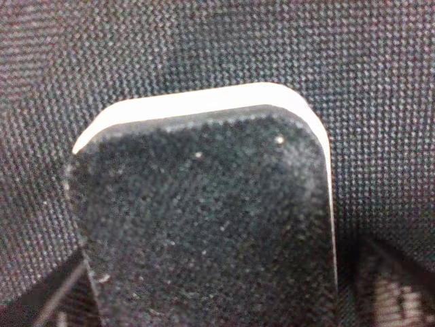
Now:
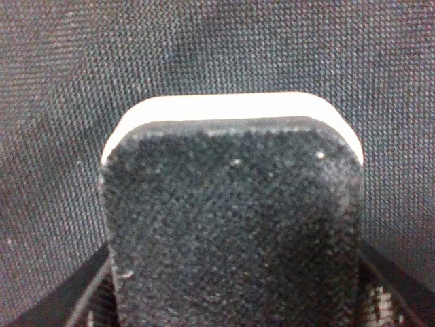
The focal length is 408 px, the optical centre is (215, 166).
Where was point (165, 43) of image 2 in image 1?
[157, 49]
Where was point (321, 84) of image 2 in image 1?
[367, 103]
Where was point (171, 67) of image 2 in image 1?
[166, 80]
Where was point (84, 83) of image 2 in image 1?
[50, 102]
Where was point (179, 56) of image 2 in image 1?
[176, 67]
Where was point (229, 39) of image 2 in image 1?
[244, 43]
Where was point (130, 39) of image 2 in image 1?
[110, 43]
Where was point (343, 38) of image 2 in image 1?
[399, 42]
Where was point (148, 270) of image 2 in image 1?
moved
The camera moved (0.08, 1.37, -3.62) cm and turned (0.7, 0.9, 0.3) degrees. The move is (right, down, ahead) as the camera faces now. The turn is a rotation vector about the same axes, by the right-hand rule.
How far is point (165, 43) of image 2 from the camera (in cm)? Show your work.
Same point in image 1: (157, 49)
Lens distortion: small
With the camera's turn undone = (157, 49) rotated by (-0.7, -0.9, -0.3) degrees = (150, 54)
Disparity in x = 150 - 165 = -15 px
Pixels from centre = 150 - 215 = -65 px
Depth = (focal length × move right - pixels from centre × move ahead) / disparity = (408 × 0.08 - (-65) × (-3.62)) / (-15) = (32.64 - 235.3) / (-15) = -202.66 / (-15) = 13.5 cm
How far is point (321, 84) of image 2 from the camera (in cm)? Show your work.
Same point in image 1: (367, 103)
Lens distortion: small
With the camera's turn undone = (367, 103) rotated by (-0.7, -0.9, -0.3) degrees = (359, 108)
Disparity in x = 359 - 321 = 38 px
Pixels from centre = 359 - 215 = 144 px
Depth = (focal length × move right - pixels from centre × move ahead) / disparity = (408 × 0.08 - 144 × (-3.62)) / 38 = (32.64 - (-521.28)) / 38 = 553.92 / 38 = 14.6 cm
